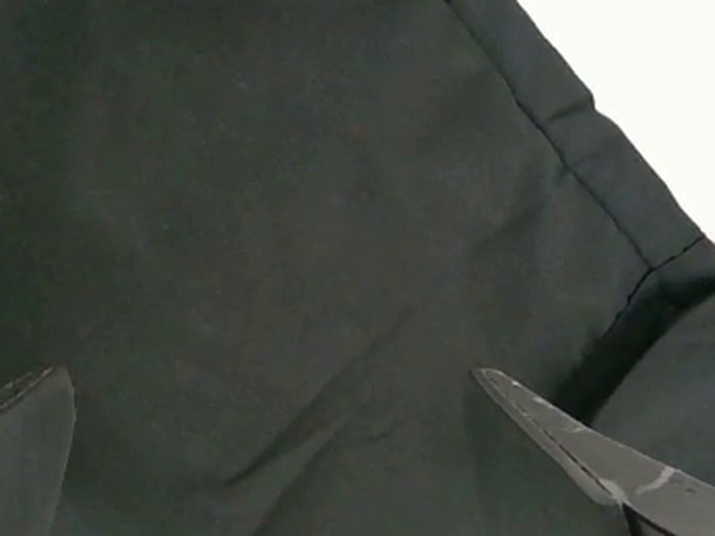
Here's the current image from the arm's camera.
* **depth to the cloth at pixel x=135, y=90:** 22.4 centimeters
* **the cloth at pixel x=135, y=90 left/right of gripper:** Left
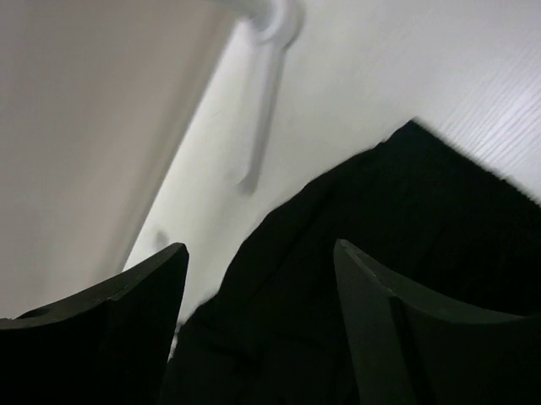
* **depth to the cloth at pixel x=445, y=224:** 25.9 centimeters
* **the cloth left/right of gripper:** Right
